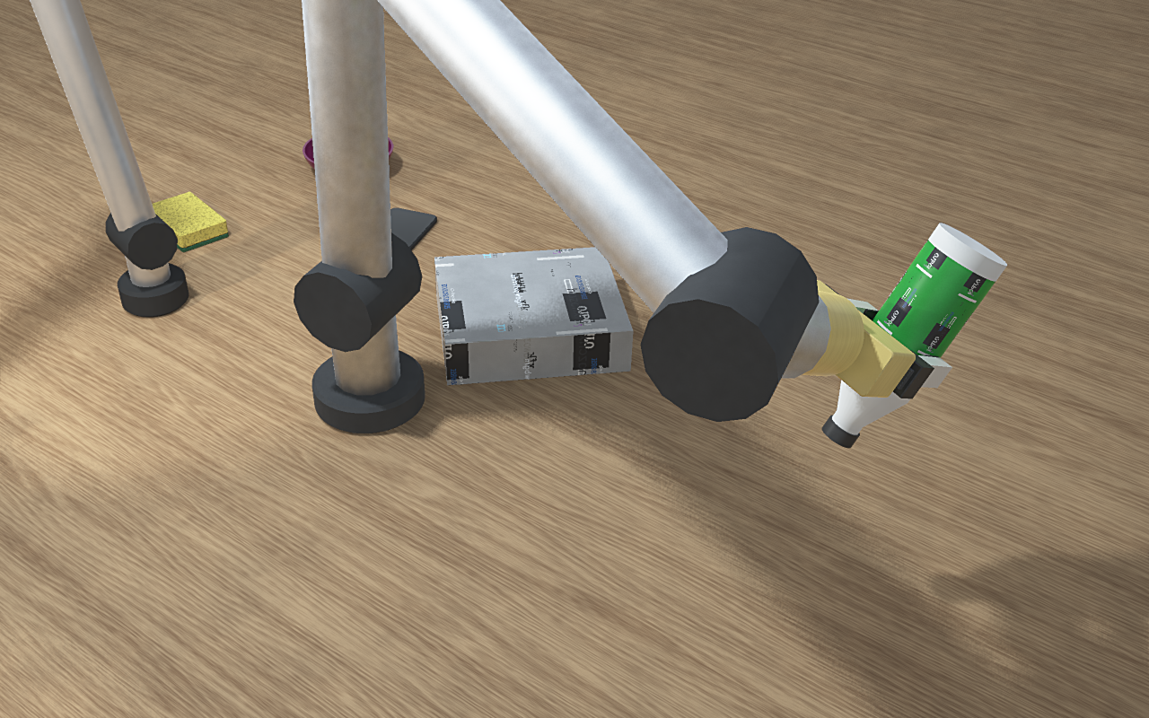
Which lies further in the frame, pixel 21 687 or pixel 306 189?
pixel 306 189

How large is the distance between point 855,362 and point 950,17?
1.701 metres

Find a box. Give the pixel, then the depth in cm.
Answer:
(530, 316), 133.0 cm

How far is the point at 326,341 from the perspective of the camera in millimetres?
1194

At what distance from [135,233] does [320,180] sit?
359 millimetres

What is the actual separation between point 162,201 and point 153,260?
243mm

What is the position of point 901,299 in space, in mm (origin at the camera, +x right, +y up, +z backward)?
(265, 48, -947)

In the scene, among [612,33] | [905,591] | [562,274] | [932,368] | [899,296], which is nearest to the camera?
[932,368]

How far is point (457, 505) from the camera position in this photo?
1.160 meters

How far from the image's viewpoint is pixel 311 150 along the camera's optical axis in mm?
1725

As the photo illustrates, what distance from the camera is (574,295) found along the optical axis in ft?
4.485

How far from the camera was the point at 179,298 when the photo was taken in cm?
141.8

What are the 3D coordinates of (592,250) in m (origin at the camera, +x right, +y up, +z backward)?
(0.023, 0.134, -1.450)

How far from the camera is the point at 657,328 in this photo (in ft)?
2.438

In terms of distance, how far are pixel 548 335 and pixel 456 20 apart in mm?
498

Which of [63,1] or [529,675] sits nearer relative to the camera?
[529,675]

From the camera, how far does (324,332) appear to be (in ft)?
3.896

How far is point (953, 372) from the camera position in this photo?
4.465 feet
